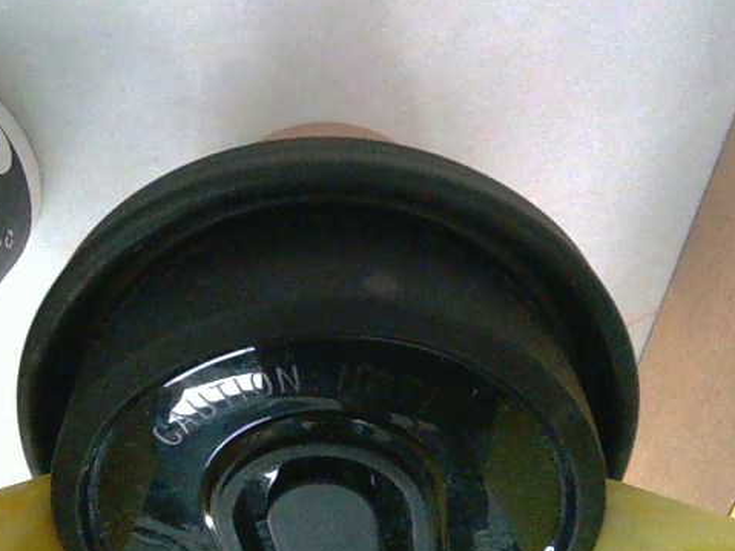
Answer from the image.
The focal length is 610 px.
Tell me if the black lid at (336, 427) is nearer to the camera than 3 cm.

No.

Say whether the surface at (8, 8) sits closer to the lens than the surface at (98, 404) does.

No.

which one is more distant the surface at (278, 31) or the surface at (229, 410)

surface at (278, 31)

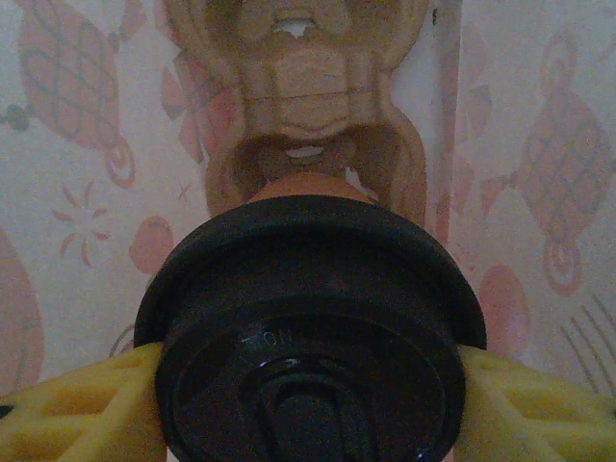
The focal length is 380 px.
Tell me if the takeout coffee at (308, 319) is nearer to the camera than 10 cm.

Yes.

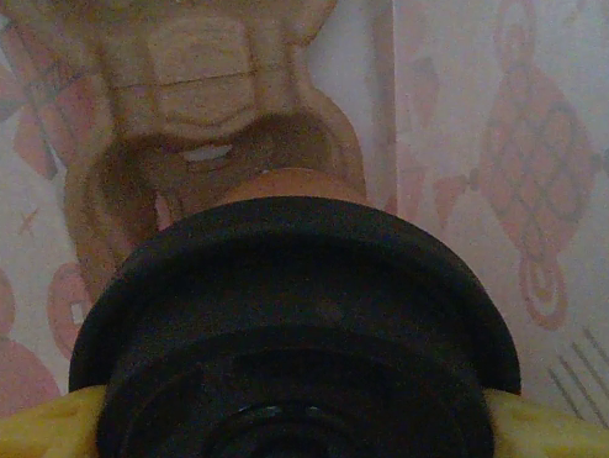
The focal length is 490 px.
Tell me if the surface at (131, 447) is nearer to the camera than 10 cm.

Yes.

